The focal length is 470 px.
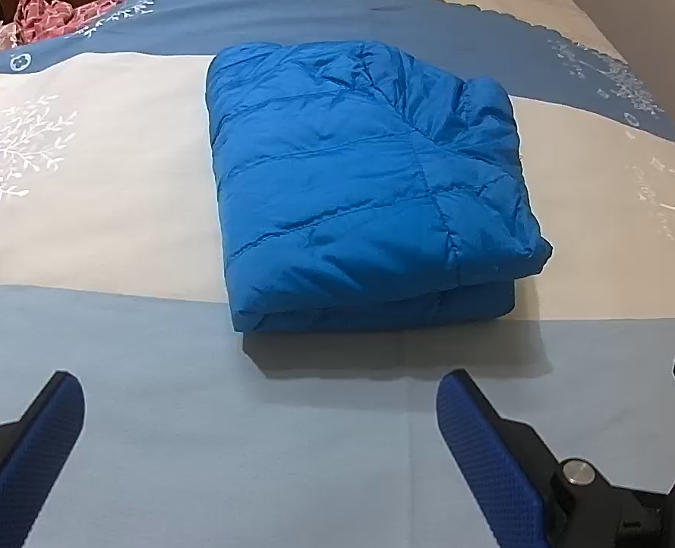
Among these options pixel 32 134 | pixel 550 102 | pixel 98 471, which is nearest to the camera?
pixel 98 471

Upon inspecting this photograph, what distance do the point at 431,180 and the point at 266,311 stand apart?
0.148 metres

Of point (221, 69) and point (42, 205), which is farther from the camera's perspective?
point (221, 69)

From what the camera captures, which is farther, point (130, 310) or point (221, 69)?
point (221, 69)

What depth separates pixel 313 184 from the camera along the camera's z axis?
32.6 centimetres

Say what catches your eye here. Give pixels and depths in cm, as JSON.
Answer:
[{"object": "blue puffer jacket", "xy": [373, 188], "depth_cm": 32.3}]

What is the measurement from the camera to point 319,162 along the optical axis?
0.338 m

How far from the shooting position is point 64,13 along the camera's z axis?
0.951m

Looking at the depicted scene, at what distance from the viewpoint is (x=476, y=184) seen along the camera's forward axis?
1.071 ft

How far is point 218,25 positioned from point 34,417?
24.75 inches

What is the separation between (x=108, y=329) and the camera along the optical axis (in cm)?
31.8

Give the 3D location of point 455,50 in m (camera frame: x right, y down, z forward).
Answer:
(0.190, -0.330, 0.637)

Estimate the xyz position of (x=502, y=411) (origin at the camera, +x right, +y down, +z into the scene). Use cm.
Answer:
(13.0, 10.6, 33.8)

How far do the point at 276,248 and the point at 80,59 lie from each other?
435 millimetres

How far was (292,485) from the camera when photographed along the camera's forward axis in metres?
0.285

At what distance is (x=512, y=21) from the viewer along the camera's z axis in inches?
30.13

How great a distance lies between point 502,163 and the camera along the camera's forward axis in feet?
1.151

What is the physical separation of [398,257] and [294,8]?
520 millimetres
